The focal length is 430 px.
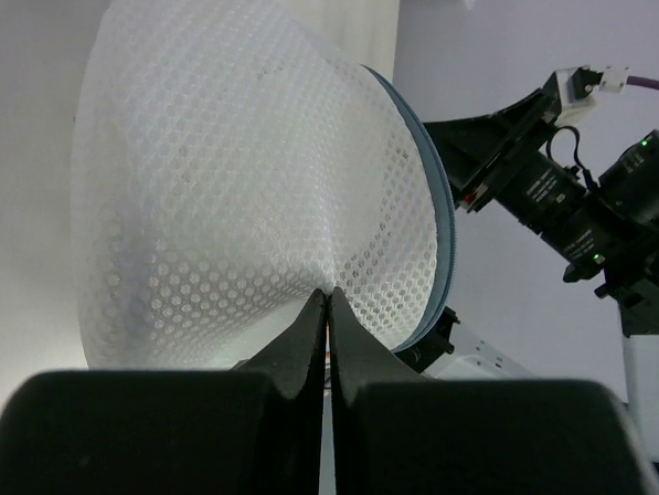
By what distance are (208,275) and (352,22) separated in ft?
1.400

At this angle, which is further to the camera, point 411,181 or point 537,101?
point 537,101

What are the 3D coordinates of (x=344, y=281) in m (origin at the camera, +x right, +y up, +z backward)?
(0.005, -0.011, -0.149)

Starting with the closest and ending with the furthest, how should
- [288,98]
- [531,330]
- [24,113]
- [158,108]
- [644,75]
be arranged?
[158,108]
[288,98]
[24,113]
[644,75]
[531,330]

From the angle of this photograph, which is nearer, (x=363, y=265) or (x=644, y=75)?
(x=363, y=265)

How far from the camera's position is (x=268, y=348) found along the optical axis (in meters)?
0.095

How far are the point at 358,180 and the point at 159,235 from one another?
0.068m

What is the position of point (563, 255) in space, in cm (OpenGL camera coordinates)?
(20.0, -0.7, -37.1)

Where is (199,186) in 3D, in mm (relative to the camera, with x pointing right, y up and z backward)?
(-37, 17, -122)

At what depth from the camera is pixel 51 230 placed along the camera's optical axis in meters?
0.192

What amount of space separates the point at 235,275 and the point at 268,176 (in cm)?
3.2

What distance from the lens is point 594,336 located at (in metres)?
0.731

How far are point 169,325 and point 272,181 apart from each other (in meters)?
0.052

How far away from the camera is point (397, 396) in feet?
0.113

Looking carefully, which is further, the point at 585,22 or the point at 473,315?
the point at 473,315

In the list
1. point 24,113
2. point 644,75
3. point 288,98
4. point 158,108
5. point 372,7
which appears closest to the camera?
point 158,108

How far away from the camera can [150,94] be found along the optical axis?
11.7 centimetres

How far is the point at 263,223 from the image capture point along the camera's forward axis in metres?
0.131

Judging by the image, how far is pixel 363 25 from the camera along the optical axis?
0.501 m

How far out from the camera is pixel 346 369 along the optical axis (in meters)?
0.081

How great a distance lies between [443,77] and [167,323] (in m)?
0.694

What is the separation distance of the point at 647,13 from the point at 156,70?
0.723 metres

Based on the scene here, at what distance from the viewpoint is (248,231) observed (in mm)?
129
